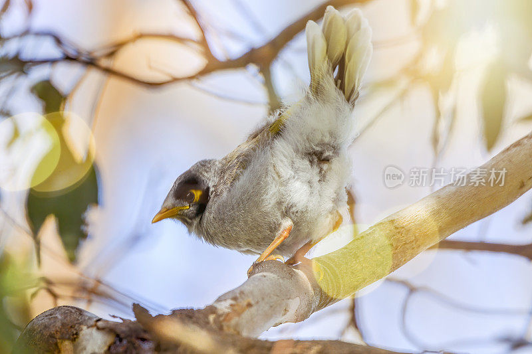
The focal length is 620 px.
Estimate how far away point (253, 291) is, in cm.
27.9
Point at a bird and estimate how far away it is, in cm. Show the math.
Pixel: (286, 159)
Edge pixels: (224, 247), (370, 28)
Apparent span = sqrt((370 - 224)**2 + (247 - 28)**2) = 263 px
Actual span ~ 15.5 cm
Distance from the camera = focal length * actual span / apparent span = 620 * 15.5 / 263 = 36.5 cm
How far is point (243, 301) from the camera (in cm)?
27.1
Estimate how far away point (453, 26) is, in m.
0.392
